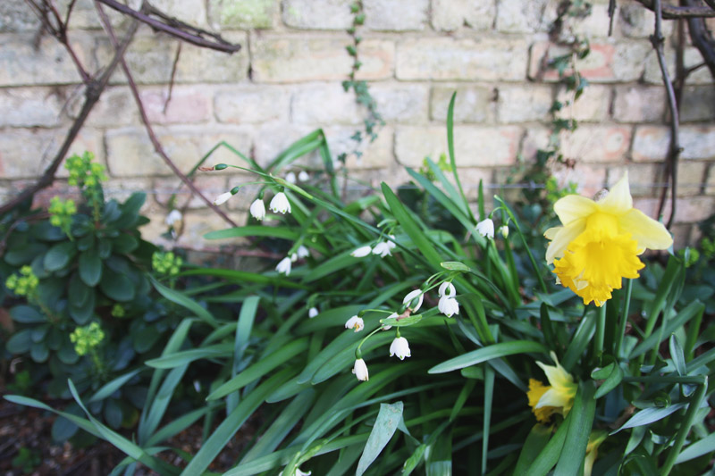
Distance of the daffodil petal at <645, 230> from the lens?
46.8 centimetres
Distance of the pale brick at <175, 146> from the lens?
90.9 centimetres
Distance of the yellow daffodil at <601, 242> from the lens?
47.4 centimetres
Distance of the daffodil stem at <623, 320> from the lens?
57.8 centimetres
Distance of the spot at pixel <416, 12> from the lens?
88.8 centimetres
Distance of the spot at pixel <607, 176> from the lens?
100.5 centimetres
